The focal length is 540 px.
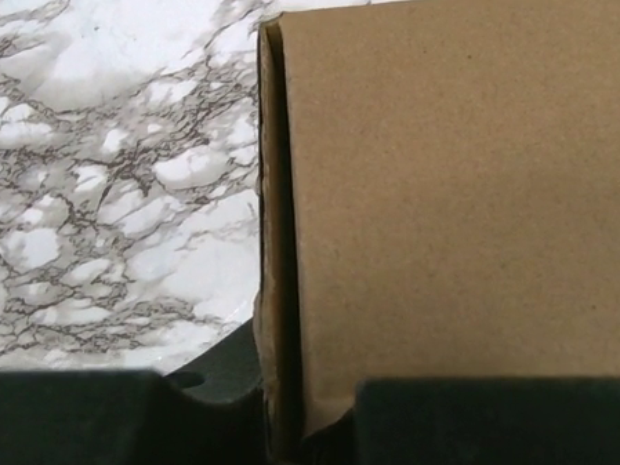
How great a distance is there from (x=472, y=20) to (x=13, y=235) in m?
0.29

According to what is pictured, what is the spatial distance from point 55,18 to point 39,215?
122mm

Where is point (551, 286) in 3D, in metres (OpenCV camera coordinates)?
(0.031, 0.007, 0.067)

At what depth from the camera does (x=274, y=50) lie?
0.301 feet

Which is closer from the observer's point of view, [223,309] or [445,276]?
[445,276]

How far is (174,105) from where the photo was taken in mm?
305

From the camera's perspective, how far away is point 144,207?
0.29 m

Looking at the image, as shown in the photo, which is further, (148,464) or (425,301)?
(425,301)

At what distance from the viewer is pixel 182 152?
0.30 metres

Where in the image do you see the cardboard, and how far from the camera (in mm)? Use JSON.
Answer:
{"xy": [526, 177], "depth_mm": 74}

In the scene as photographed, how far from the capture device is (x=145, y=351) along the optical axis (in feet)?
0.91

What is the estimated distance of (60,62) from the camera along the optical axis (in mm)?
321

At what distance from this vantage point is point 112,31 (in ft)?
1.05

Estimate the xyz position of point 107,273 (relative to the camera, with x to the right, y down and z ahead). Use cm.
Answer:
(-10.5, 2.1, 28.9)

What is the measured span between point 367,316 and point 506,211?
0.02 metres

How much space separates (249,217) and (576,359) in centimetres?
23.2

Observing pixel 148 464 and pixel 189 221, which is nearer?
pixel 148 464

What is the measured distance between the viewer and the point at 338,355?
69mm
